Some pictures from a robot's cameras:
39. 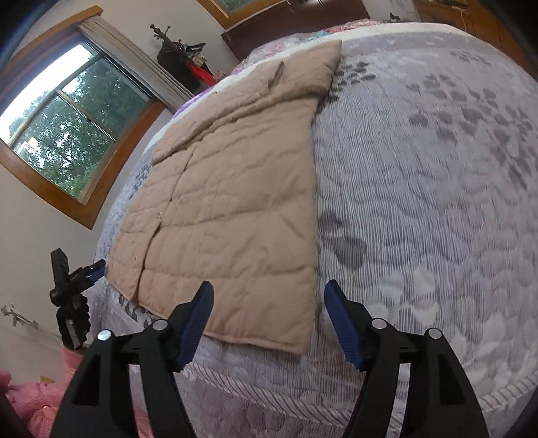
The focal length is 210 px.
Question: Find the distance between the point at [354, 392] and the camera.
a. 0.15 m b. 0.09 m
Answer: b

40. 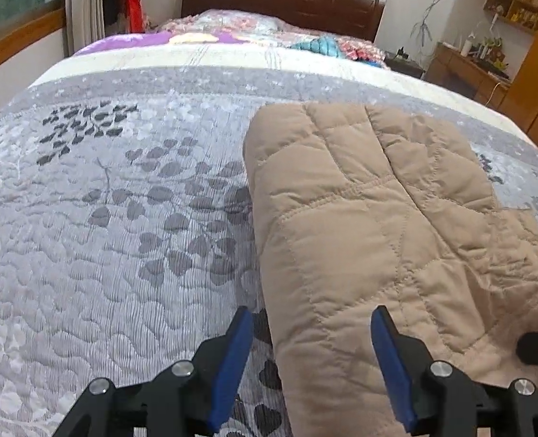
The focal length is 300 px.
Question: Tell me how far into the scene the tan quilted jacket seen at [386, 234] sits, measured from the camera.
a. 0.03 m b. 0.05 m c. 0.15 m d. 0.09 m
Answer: c

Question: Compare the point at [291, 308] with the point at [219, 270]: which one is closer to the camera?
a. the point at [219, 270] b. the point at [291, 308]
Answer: b

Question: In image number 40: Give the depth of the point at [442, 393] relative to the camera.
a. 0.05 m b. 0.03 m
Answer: a

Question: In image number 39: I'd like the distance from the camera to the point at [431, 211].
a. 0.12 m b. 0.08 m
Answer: a

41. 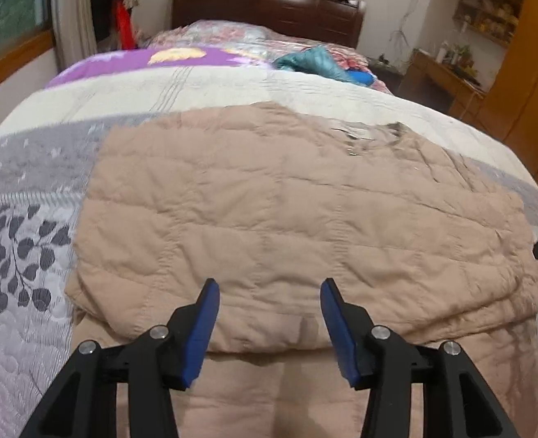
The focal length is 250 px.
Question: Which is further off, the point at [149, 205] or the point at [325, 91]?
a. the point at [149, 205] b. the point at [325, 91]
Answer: b

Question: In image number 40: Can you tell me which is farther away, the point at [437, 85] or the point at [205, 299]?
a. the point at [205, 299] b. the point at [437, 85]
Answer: b

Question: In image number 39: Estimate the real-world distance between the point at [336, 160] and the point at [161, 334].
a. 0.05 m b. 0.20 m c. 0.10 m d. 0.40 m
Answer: b

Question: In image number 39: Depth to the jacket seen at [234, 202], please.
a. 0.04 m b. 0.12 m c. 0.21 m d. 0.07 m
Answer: c

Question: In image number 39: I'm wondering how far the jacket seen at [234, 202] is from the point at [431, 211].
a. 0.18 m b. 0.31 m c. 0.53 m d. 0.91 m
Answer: a

